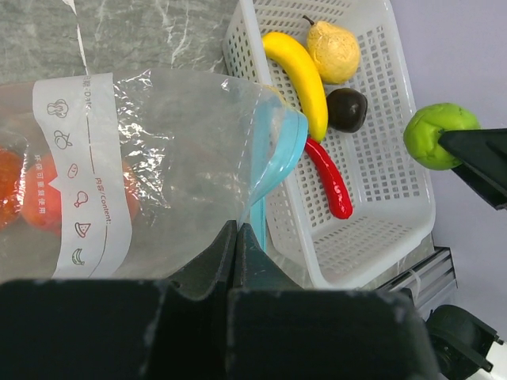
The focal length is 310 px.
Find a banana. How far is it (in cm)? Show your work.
Position in the image: (282, 47)
Opposite edges: (275, 31), (327, 126)
Apparent size = √((327 − 275)² + (126 − 31)²) = 108 px
Actual size ≈ 13.9 cm
Distance = focal length × actual size ÷ apparent size = 310 × 13.9 ÷ 108 = 39.9 cm
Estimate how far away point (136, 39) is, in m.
0.322
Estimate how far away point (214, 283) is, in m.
0.076
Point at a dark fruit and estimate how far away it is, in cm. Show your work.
Position in the image: (347, 104)
Opposite edges: (346, 88), (346, 132)
Apparent size = 132 − 88 = 44 px
Actual size ≈ 6.1 cm
Distance = focal length × actual size ÷ apparent size = 310 × 6.1 ÷ 44 = 43.0 cm
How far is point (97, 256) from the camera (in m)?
0.250
